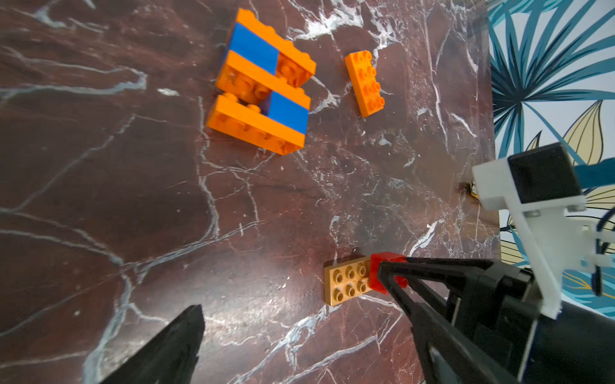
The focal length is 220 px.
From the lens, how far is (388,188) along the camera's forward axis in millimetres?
274

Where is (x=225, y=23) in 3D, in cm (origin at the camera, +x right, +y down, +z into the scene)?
(-6.1, -12.0, 16.4)

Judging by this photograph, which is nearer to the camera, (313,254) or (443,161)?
(313,254)

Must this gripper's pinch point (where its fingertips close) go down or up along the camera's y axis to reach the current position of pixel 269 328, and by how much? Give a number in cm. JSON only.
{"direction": "down", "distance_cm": 5.3}

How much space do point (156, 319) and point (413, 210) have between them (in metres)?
0.30

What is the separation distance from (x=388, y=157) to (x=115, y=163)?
0.27m

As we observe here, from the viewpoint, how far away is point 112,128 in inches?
4.87

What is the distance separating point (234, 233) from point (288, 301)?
0.07 m

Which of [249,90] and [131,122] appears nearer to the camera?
[131,122]

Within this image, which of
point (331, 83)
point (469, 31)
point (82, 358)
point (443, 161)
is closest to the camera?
point (82, 358)

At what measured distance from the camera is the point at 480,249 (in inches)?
17.69

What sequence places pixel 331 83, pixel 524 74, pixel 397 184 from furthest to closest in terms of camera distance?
pixel 524 74
pixel 397 184
pixel 331 83

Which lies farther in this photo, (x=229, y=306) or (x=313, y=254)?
(x=313, y=254)

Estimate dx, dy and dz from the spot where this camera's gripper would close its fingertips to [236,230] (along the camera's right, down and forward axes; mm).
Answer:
(-52, -23, 66)

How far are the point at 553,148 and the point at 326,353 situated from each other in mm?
224

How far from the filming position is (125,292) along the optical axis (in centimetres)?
12.4

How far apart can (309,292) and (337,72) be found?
212 millimetres

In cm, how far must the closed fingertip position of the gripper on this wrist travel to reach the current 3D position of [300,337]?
11.7

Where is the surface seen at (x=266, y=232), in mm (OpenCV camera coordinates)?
(-33, 31, 175)

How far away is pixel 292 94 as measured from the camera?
0.16m

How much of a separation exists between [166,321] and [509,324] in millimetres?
195

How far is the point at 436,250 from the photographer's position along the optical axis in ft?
1.11

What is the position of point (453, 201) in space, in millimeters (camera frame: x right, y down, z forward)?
(264, 17, 385)

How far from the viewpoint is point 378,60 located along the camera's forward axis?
275mm

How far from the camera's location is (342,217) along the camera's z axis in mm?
225

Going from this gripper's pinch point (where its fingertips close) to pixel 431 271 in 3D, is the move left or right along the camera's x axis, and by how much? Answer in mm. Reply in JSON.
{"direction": "right", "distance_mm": 93}

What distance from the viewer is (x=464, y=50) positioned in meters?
0.45
